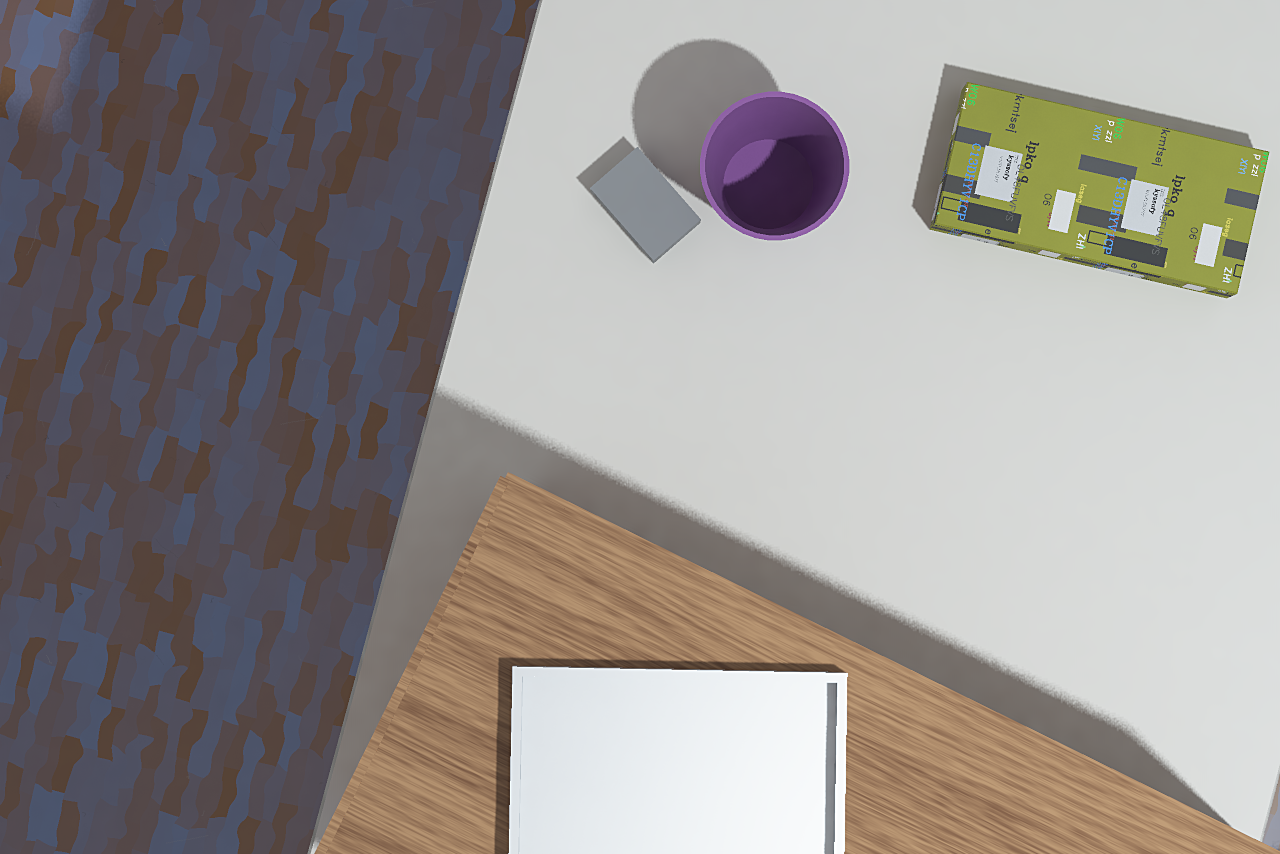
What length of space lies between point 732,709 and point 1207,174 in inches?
19.72

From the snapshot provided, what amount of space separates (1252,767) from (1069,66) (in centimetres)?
43.7

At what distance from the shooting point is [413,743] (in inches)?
67.77

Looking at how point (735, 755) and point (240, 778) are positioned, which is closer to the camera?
point (735, 755)

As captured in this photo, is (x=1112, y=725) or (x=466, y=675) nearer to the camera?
(x=466, y=675)

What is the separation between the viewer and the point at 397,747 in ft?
5.647

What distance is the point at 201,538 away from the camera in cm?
285.6

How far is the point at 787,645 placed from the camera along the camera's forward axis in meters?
1.723

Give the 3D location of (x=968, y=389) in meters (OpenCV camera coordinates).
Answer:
(0.198, -0.023, 2.036)

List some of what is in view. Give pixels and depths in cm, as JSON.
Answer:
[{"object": "block", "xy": [645, 205], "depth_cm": 201.8}, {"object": "cup", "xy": [774, 166], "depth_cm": 203.7}]

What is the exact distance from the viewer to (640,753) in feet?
5.636

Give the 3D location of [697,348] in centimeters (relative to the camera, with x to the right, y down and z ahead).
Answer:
(3.5, -4.7, 203.7)

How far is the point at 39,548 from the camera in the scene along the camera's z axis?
285.5 cm

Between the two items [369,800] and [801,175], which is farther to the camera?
[801,175]

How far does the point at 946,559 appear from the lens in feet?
6.668

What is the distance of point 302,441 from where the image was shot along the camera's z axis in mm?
2858

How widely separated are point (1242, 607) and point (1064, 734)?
13.2 cm

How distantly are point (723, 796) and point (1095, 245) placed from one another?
0.469m
